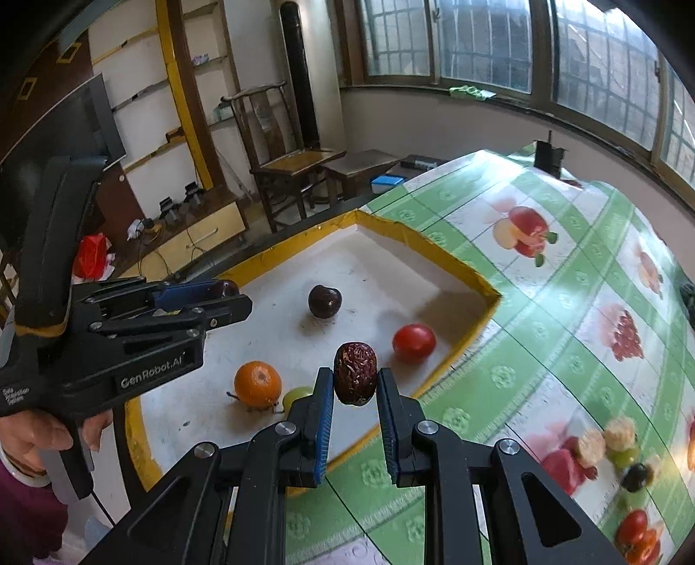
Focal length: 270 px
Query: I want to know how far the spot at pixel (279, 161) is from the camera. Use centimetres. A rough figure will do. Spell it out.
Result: one hundred forty centimetres
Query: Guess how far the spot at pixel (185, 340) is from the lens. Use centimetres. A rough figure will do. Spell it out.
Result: ten centimetres
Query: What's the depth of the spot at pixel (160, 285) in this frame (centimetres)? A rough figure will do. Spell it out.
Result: sixteen centimetres
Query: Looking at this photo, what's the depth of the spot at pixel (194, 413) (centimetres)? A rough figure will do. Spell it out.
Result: nineteen centimetres
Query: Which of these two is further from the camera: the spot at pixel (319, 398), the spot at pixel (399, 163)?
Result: the spot at pixel (399, 163)
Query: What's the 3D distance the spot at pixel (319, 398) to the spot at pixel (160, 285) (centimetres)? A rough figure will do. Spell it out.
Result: fifteen centimetres
